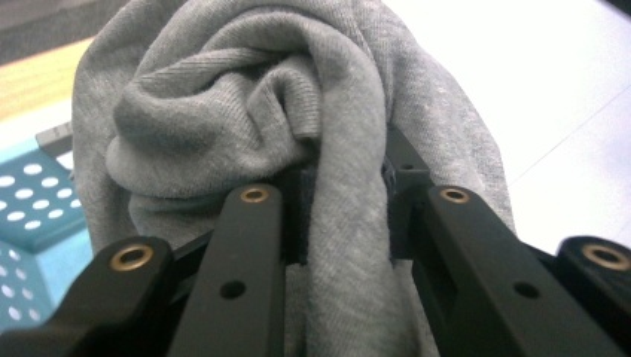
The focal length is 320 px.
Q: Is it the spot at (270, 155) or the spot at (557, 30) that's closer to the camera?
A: The spot at (270, 155)
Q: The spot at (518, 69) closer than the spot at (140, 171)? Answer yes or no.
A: No
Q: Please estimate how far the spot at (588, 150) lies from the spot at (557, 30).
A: Roughly 7.8 inches
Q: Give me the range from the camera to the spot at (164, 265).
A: Roughly 2.5 inches
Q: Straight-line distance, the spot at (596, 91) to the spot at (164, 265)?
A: Roughly 19.6 inches
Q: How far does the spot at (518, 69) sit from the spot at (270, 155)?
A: Roughly 16.0 inches
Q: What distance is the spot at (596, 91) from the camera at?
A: Roughly 15.0 inches
